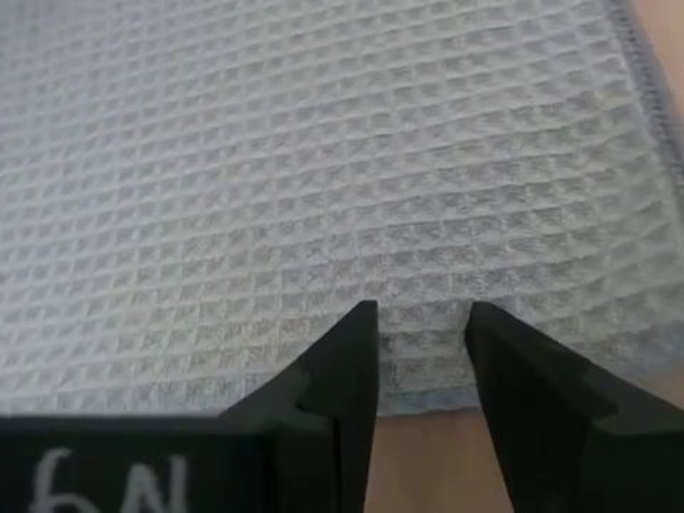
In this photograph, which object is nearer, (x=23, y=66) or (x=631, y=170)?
(x=631, y=170)

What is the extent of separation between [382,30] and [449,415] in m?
0.11

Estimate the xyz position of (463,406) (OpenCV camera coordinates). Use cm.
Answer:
(2.9, 3.5, 10.8)

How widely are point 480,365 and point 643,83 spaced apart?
0.285 feet

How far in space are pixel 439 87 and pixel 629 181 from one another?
0.06m

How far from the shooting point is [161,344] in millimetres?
131

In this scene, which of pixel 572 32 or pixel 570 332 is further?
pixel 572 32

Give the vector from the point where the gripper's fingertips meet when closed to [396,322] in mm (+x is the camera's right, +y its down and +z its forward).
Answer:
(-5, -2, 8)

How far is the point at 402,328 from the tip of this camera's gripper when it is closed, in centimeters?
0.7

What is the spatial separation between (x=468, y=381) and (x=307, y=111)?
0.09 metres

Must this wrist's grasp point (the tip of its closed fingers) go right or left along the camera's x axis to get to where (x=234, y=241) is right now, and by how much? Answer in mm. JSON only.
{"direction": "left", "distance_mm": 48}

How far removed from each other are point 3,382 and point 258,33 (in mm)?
130

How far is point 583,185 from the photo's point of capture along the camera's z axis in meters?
0.11

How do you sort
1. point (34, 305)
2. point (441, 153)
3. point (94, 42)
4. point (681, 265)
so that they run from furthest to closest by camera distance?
point (94, 42) > point (34, 305) > point (441, 153) > point (681, 265)

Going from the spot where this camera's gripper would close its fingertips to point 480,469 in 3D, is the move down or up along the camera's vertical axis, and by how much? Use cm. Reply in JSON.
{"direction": "down", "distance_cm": 2.9}

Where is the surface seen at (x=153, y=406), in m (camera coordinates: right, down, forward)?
(-0.050, 0.040, 0.127)

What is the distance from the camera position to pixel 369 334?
0.10m

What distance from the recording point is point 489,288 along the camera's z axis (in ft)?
0.37

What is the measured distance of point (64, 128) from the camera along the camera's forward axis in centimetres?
16.4

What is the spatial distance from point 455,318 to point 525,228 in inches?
1.12

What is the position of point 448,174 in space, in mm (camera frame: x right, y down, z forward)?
(28, -22, 123)

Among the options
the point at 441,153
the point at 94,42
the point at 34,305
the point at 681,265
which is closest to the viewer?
the point at 681,265

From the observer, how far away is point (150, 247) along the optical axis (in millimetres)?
141

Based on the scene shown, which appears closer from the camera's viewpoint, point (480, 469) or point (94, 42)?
point (480, 469)

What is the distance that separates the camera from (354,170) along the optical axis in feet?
0.43

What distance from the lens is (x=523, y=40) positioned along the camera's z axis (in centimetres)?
13.1

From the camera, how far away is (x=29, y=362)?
0.14 m
